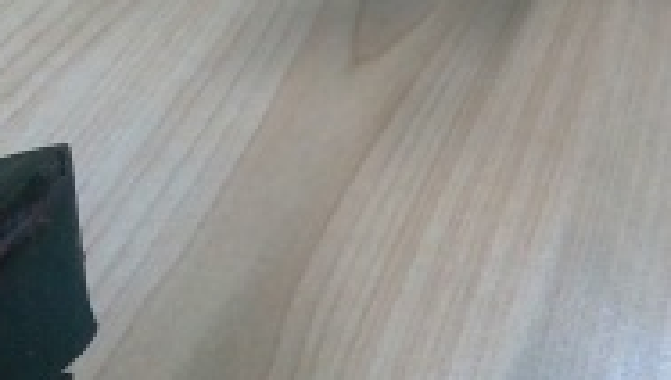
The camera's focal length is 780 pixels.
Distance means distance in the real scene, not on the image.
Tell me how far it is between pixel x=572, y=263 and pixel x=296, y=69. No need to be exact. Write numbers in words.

seven centimetres

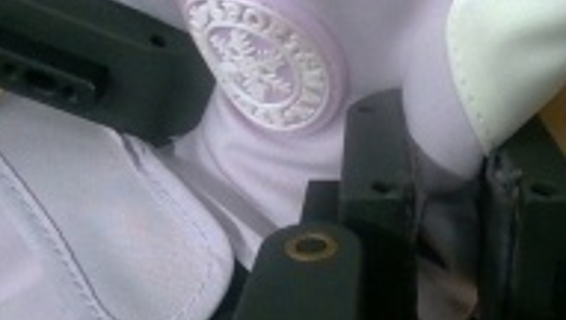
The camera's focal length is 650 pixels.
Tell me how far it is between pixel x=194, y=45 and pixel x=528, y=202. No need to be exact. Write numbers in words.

six centimetres

